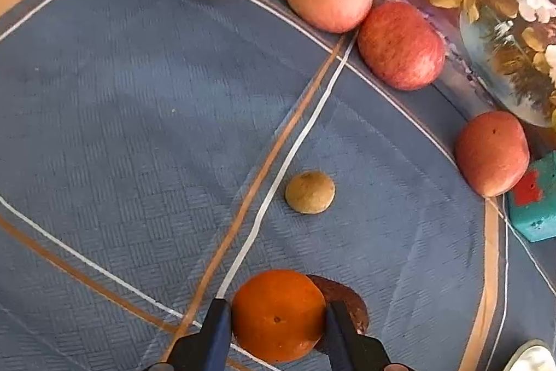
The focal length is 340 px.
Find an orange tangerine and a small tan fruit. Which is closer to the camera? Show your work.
Orange tangerine: pixel (277, 324), depth: about 11.1 cm
Small tan fruit: pixel (309, 192), depth: about 17.6 cm
Depths: 11.1 < 17.6
Closer to the camera: orange tangerine
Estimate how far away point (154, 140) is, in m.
0.16
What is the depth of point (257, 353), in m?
0.12
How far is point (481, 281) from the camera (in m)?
0.24
